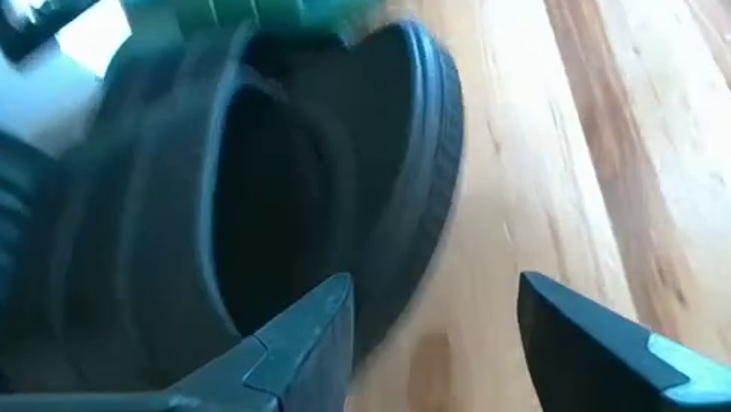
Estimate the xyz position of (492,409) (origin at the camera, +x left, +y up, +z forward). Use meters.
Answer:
(-0.038, -0.061, 0.143)

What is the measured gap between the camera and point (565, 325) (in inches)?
3.15

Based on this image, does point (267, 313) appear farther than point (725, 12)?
No

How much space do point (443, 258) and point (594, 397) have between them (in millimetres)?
105

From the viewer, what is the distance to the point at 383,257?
115 millimetres

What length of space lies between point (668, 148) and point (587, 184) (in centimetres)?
2.6

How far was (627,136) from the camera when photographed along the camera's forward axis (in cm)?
15.7

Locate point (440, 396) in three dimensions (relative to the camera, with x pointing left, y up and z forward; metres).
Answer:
(-0.024, -0.061, 0.154)

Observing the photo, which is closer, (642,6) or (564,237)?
(564,237)

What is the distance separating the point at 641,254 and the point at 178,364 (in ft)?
0.434

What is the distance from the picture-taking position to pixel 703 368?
6.2 cm

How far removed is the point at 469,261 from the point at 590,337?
97 mm

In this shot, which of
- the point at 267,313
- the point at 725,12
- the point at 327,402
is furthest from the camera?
the point at 725,12

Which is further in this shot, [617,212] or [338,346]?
[617,212]

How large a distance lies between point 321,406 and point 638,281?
10.5cm

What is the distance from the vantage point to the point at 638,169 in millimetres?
150

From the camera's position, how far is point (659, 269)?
0.441 feet

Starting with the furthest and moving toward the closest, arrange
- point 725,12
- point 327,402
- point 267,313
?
point 725,12, point 267,313, point 327,402

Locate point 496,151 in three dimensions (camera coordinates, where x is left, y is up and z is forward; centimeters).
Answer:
(-5.0, 2.1, 18.4)

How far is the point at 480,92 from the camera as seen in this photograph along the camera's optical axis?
7.91 inches

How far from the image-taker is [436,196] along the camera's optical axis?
0.118 m

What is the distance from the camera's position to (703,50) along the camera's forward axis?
0.509 ft

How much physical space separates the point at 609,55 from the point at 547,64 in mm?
23
